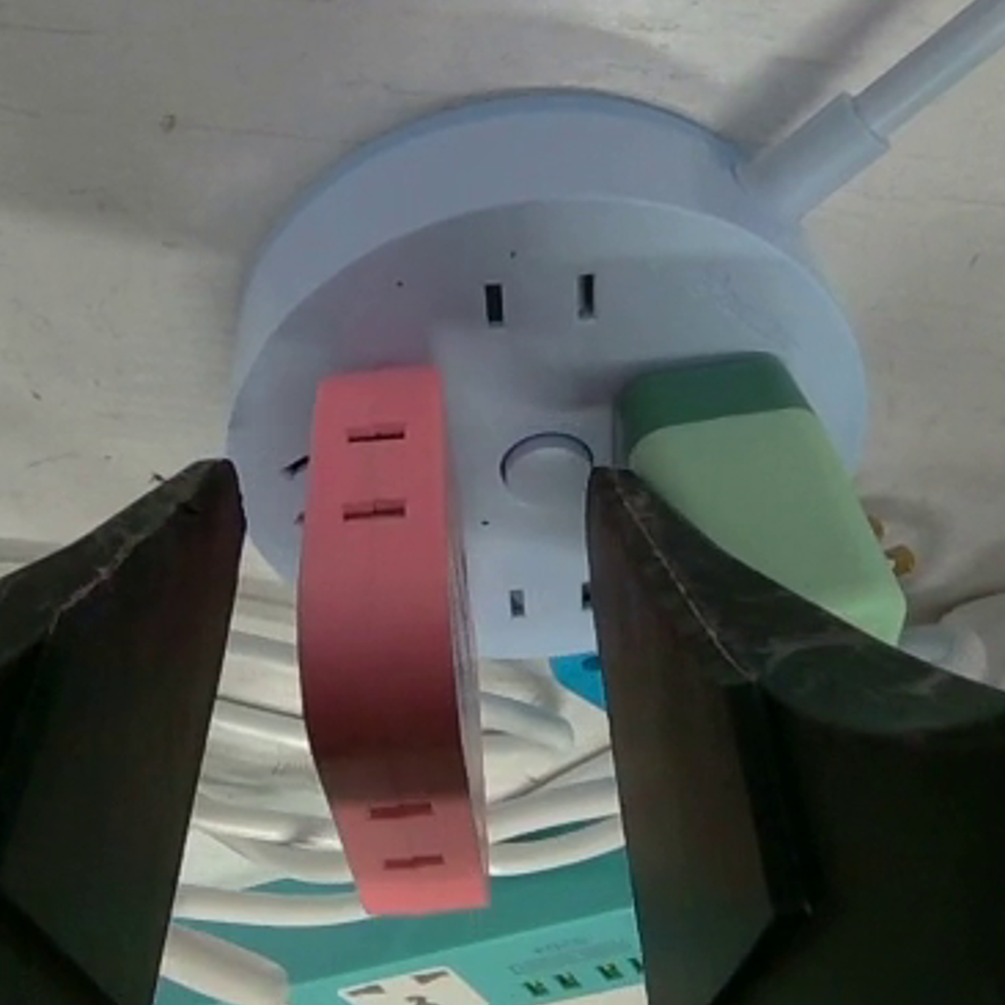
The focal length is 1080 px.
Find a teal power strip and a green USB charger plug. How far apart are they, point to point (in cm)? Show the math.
Teal power strip: pixel (558, 937), depth ≈ 28.0 cm
Green USB charger plug: pixel (723, 435), depth ≈ 14.4 cm
Offset across the image ≈ 14.0 cm
Depth offset = 28.0 - 14.4 = 13.6 cm
Distance = √(offset across the image² + depth offset²) = √(14.0² + 13.6²) = 19.5 cm
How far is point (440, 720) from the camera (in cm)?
11.7
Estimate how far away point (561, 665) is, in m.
0.231
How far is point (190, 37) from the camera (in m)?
0.152
